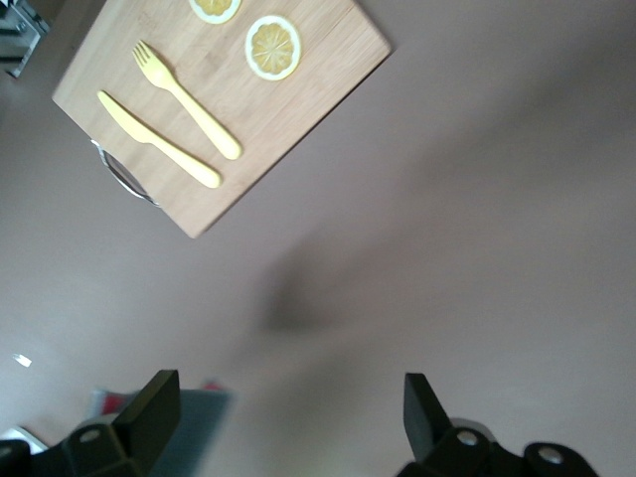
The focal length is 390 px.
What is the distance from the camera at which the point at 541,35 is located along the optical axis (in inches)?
13.76

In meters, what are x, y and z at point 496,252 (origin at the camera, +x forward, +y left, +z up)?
(0.447, -0.205, -0.015)

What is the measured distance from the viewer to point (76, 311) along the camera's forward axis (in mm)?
630

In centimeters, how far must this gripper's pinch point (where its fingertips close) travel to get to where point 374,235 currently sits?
31.9

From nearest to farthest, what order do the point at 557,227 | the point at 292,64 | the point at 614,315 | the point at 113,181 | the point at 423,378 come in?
the point at 423,378 < the point at 292,64 < the point at 557,227 < the point at 614,315 < the point at 113,181

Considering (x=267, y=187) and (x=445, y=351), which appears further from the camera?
(x=445, y=351)

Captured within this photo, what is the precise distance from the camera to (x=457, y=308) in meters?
0.487

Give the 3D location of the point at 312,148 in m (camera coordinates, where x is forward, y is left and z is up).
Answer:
(0.437, 0.009, 0.104)

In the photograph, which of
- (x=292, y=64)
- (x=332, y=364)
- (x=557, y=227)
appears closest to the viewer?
(x=292, y=64)

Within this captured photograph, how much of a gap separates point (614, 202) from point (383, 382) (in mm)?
367

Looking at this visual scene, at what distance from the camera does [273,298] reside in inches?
21.15

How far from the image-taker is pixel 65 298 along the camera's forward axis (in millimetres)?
623

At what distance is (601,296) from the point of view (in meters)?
0.442

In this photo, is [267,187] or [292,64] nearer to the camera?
[292,64]

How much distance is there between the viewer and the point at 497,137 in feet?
1.291

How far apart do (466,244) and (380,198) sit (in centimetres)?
11.6

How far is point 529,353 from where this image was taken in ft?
1.618

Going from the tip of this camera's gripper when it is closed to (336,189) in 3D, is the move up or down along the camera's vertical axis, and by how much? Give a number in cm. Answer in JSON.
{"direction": "up", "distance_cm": 11.9}

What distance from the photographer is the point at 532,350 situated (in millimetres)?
491

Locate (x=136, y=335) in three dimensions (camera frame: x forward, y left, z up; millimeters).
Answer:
(625, 301, -156)

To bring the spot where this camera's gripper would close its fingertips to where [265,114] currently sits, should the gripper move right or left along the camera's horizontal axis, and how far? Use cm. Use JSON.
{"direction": "left", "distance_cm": 4.9}

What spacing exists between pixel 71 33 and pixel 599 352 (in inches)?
29.05

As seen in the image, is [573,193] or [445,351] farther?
[445,351]

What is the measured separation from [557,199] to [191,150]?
415 millimetres

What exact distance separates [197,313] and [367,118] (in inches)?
14.77

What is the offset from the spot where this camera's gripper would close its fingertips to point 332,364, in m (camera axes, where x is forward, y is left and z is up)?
(0.402, -0.028, -0.123)

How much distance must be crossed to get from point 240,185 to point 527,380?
453mm
